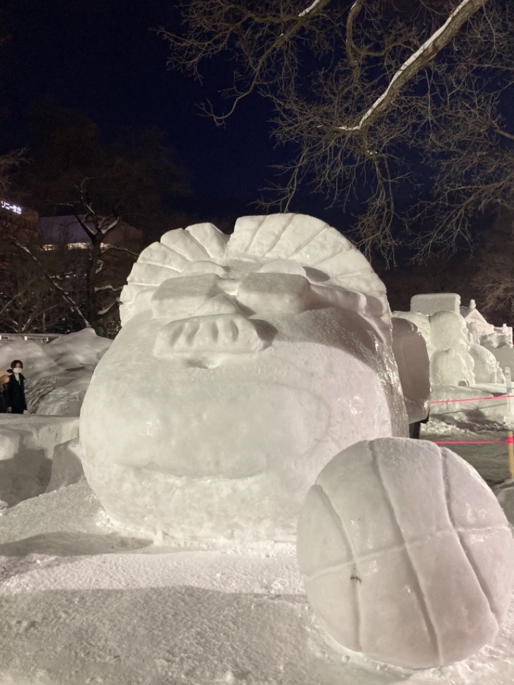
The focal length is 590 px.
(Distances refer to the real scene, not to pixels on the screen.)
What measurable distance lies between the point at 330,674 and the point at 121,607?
2.94 feet

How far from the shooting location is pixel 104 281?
2317 centimetres

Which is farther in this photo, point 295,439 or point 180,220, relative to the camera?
point 180,220

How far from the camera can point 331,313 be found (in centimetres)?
350

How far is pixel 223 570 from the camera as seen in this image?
9.03 feet

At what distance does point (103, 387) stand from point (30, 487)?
122 inches

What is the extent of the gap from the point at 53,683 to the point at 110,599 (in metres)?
0.59

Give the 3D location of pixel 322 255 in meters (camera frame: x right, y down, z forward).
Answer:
(0.43, -0.56, 3.84)

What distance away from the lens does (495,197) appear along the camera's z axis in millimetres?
10648

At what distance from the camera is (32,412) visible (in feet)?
40.8

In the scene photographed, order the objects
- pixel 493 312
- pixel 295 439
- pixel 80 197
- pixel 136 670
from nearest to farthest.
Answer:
pixel 136 670 < pixel 295 439 < pixel 80 197 < pixel 493 312

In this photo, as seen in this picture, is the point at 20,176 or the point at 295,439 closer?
the point at 295,439

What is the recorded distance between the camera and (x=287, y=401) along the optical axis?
2981mm

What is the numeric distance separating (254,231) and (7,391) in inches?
288

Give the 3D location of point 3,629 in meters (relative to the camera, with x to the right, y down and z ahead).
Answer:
(-0.93, 1.05, 2.21)

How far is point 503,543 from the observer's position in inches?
81.9

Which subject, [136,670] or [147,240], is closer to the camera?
[136,670]

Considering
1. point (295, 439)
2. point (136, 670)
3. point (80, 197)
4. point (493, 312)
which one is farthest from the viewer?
point (493, 312)

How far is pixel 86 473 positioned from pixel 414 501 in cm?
205

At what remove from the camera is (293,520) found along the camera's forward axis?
306 cm

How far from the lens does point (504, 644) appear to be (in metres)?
2.11

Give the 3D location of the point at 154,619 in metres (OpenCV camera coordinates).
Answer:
(-0.39, 1.05, 2.28)

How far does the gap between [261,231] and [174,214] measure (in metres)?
21.7
